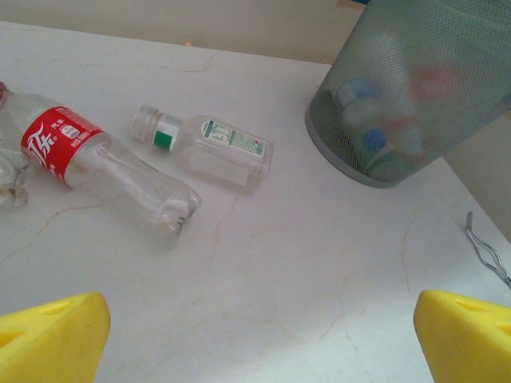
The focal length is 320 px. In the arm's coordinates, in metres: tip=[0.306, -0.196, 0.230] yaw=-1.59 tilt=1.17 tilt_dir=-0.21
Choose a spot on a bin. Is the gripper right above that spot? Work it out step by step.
Bin: pixel (447, 48)
Going straight down, the gripper lands: below the picture
Gap right in the picture: about 0.210 m
Gap up in the picture: about 0.290 m
Picture right, in the arm's axes = (cos(yaw), sin(yaw)) = (cos(-1.59), sin(-1.59)) = (-0.019, -1.000)
Picture up, in the arm's axes = (-sin(yaw), cos(yaw)) = (1.000, -0.019)
Move = gap right * picture right + gap up * picture up = 0.210 * (-0.019, -1.000) + 0.290 * (1.000, -0.019) = (0.286, -0.216) m
New position = tip + move = (0.306, -0.196) + (0.286, -0.216) = (0.592, -0.412) m
Distance to move = sqrt(0.286^2 + (-0.216)^2) = 0.358 m
Lined up (within 0.02 m)? 0.358 >= 0.02, so no
